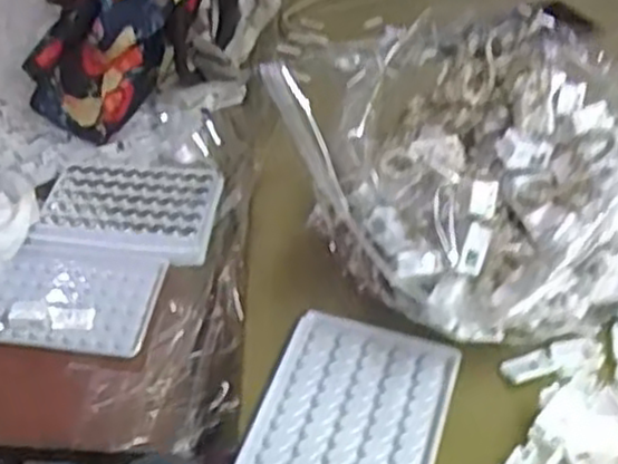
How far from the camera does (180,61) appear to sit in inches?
29.02

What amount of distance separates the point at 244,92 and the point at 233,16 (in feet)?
0.26

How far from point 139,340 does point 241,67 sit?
0.29 meters

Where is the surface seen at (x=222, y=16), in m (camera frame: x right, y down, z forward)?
(-0.077, -0.190, 0.771)

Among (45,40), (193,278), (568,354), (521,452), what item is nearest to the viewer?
(521,452)

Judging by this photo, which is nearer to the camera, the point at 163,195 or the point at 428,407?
the point at 428,407

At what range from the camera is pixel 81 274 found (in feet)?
1.94

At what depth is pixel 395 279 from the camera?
0.46 metres

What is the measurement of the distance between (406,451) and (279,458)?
6.5 centimetres

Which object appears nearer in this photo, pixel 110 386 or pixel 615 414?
pixel 615 414

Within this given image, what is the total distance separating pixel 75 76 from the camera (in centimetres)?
63.0

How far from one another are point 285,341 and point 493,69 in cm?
19.8

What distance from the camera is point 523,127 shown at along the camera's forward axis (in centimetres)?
48.3

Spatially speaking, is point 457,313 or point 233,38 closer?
point 457,313

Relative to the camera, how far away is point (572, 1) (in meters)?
0.87

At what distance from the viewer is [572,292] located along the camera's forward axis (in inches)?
19.21

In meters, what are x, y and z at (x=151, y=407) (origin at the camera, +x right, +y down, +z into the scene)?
(-0.096, 0.107, 0.519)

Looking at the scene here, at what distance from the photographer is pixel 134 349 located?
55.3cm

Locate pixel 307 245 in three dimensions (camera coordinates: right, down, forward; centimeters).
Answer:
(-0.1, 0.9, 56.2)

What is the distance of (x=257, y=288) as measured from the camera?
0.55 m

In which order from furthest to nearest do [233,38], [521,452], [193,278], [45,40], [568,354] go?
[233,38] > [45,40] > [193,278] > [568,354] > [521,452]

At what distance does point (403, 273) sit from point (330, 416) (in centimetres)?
8.5

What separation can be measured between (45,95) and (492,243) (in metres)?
0.37
